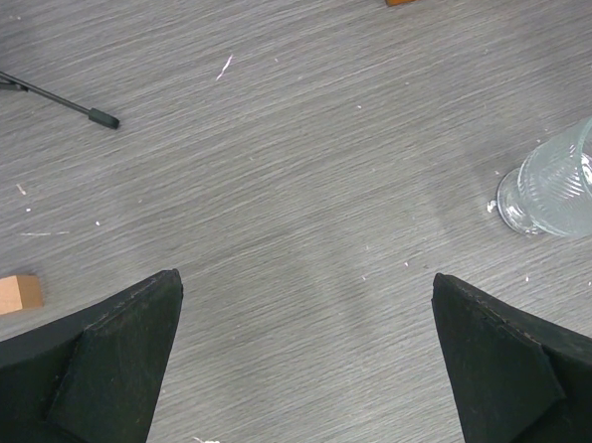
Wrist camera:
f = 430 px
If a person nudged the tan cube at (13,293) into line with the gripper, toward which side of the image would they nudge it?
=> Right.
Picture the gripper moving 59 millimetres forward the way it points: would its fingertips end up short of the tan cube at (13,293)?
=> Yep.
